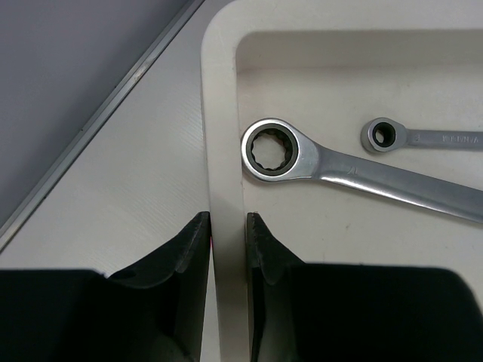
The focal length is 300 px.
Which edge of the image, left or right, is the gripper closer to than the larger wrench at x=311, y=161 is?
left
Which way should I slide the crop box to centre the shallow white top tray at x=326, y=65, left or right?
right
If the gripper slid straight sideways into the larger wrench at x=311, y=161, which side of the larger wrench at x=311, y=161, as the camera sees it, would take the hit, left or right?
left
